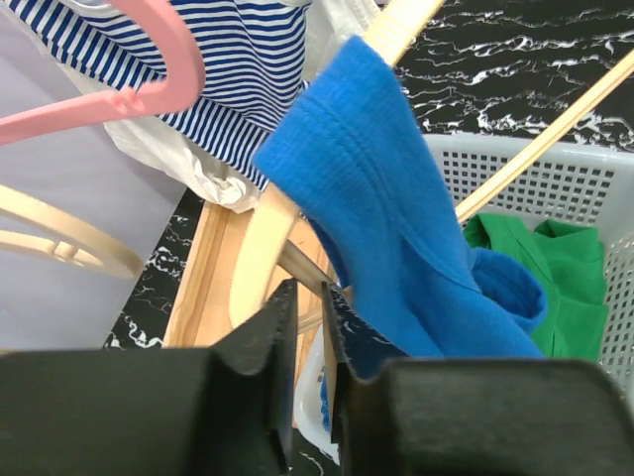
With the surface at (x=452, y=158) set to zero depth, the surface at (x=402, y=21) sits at -345 millimetres.
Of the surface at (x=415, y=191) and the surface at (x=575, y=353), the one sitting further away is the surface at (x=575, y=353).
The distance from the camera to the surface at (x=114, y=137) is 541 millimetres.
